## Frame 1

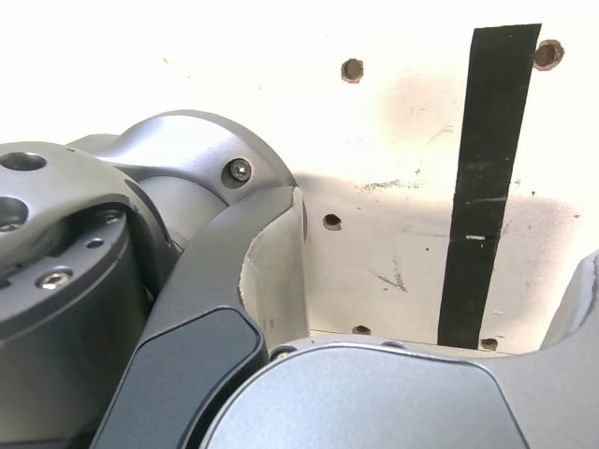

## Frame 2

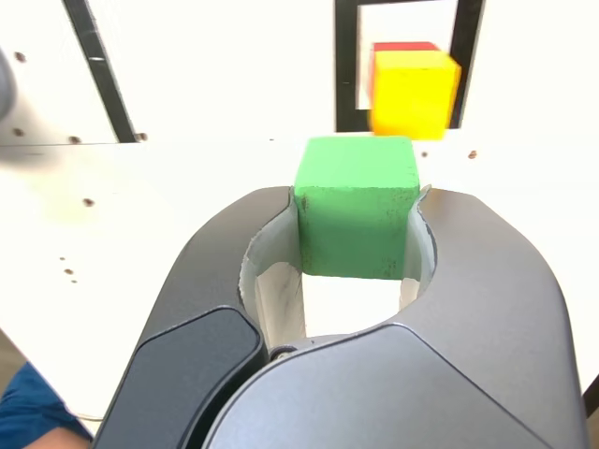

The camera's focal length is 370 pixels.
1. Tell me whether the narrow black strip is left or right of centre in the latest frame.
Left
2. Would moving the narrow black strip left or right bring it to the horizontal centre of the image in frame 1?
Left
